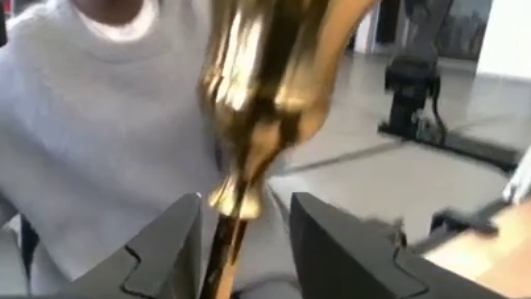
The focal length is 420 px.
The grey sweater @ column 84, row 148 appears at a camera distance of 43.8 centimeters.
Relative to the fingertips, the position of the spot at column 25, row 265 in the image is lower.
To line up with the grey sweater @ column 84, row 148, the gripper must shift left.
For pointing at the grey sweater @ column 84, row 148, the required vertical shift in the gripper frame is down.
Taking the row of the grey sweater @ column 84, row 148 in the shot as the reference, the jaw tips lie below it.
